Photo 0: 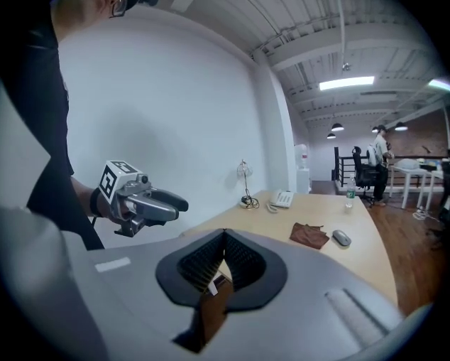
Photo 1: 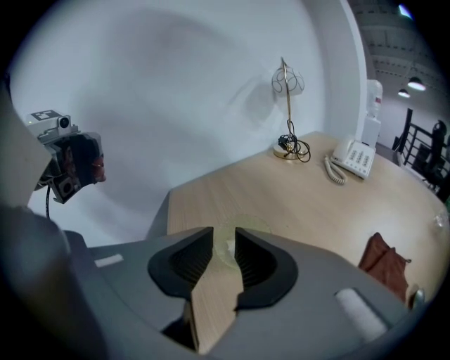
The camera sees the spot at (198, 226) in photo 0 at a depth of 27.2 in.
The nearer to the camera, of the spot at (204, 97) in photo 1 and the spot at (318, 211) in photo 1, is the spot at (318, 211) in photo 1.
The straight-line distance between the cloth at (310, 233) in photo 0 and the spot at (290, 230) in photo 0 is 4.3 in.
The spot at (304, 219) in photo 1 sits 8.2 in from the camera.
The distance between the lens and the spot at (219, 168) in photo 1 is 19.3 in.
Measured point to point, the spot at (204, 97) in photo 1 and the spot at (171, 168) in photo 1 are 11.9 in apart.
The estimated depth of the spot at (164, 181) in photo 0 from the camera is 22.2 in.
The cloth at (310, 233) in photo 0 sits 16.0 in from the camera.
